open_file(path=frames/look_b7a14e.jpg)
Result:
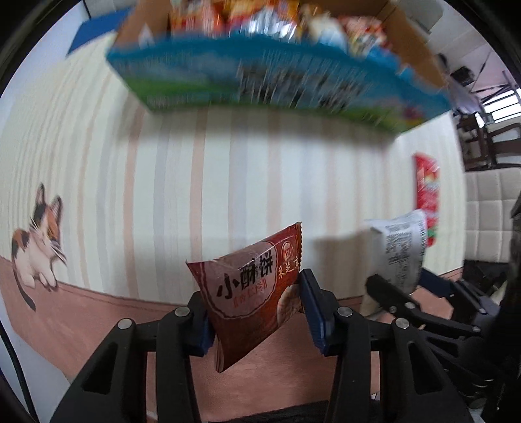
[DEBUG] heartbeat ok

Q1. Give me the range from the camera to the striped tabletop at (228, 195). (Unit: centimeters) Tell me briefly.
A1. Somewhere near 18.5cm.

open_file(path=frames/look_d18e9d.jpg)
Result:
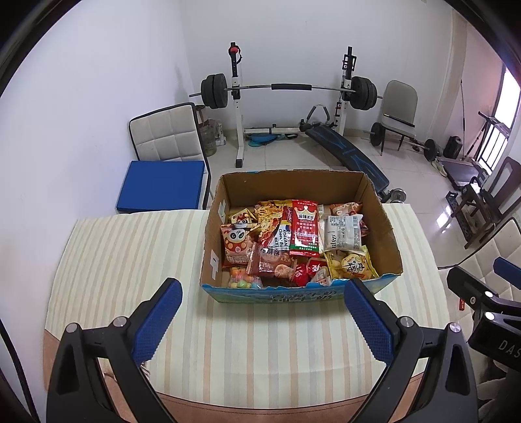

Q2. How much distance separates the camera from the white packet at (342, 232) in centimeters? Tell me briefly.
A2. It's about 36.2cm away.

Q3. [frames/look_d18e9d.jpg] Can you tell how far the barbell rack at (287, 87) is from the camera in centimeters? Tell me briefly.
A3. That's 132.9cm.

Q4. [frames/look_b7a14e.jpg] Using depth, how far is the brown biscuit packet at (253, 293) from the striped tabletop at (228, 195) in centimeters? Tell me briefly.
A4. Approximately 11.5cm.

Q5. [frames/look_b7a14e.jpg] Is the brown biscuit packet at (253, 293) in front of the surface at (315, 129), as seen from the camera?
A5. yep

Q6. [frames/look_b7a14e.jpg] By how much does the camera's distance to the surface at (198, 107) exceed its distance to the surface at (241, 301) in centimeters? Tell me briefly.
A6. I'd say 9.8cm.

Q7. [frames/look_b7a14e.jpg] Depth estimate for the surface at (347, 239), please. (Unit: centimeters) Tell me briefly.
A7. I'd say 20.1cm.

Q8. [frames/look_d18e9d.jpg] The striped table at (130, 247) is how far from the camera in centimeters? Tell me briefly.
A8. Around 44.4cm.

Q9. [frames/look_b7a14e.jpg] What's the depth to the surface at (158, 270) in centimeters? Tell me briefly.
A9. Around 17.6cm.

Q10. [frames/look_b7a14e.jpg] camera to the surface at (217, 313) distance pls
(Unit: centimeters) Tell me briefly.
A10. About 7.5cm.

